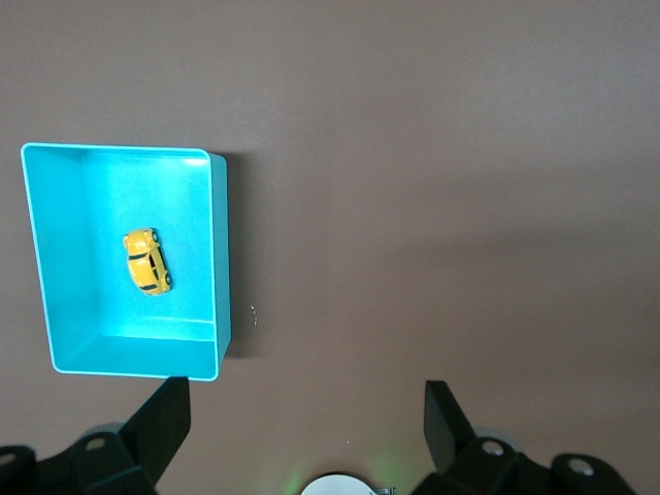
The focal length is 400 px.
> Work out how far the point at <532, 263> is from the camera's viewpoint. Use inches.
~24.5 inches
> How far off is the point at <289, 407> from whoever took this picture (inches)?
~27.2 inches
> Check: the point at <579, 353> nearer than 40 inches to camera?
Yes
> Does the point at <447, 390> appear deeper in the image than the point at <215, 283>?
No
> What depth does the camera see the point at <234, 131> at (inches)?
~23.1 inches
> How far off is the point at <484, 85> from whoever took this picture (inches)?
~22.2 inches
